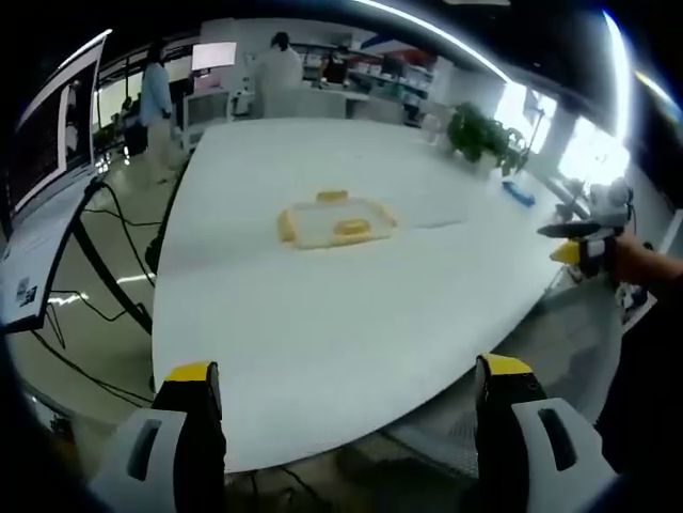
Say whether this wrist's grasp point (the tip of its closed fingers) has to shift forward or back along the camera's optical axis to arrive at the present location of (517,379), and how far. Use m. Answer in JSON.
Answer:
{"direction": "back", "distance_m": 0.059}

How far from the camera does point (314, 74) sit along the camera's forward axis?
126.51 inches

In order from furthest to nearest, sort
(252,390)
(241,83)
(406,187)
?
(241,83) > (406,187) > (252,390)

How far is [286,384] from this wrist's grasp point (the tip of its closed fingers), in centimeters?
13.0

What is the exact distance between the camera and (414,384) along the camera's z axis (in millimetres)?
221

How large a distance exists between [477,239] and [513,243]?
0.15 m

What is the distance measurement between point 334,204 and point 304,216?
63 mm

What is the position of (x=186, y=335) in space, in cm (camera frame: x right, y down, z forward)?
(-19.7, 9.5, 21.2)

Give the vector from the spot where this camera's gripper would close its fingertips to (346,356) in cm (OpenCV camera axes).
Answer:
(0.1, 6.1, 11.4)

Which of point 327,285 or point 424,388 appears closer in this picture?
point 424,388

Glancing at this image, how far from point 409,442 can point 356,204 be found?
0.41 m

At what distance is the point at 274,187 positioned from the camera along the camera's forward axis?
1.541 ft

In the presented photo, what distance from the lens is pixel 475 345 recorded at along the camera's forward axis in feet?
0.87

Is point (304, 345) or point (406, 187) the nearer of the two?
point (304, 345)

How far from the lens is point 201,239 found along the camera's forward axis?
32.5cm

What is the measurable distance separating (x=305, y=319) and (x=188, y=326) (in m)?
0.15

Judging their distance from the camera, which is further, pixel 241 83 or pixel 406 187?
pixel 241 83

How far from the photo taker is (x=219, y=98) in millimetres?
1297

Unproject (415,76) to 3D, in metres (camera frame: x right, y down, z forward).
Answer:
(1.535, -4.078, 3.746)

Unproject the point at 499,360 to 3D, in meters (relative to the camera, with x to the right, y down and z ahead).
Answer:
(0.076, 0.052, 0.086)

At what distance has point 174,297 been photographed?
24.2 cm

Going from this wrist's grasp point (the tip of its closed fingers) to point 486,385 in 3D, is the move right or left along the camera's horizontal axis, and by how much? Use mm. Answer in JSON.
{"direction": "right", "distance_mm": 62}

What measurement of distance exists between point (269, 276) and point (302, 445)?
0.720 ft

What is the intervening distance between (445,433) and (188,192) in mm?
638

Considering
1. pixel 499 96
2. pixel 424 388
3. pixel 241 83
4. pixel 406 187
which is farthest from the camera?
pixel 499 96

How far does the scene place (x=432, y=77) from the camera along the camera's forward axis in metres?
3.85

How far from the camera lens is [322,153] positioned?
659 millimetres
